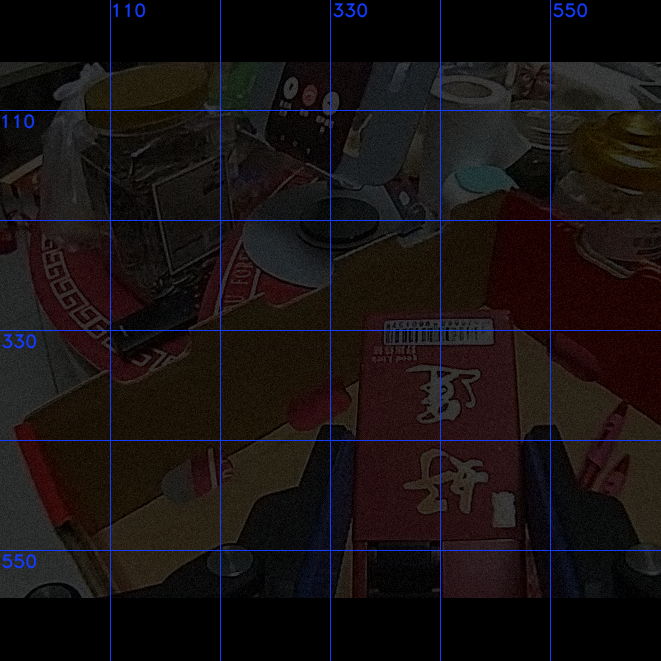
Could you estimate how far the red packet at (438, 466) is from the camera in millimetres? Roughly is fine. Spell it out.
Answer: one hundred sixteen millimetres
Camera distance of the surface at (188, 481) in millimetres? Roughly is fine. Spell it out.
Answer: two hundred ninety-nine millimetres
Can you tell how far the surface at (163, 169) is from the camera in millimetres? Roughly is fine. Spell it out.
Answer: four hundred sixty millimetres
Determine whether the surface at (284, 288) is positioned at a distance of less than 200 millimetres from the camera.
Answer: no
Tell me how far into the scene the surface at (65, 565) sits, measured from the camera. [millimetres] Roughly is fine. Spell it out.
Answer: seven hundred twenty-nine millimetres
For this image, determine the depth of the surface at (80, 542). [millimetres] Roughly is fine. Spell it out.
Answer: one hundred ninety-five millimetres
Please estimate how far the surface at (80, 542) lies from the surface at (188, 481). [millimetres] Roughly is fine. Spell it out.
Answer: one hundred six millimetres
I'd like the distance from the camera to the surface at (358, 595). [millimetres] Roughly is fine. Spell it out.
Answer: one hundred ten millimetres
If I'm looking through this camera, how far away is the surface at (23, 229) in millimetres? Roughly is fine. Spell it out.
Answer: one thousand two hundred ninety-nine millimetres
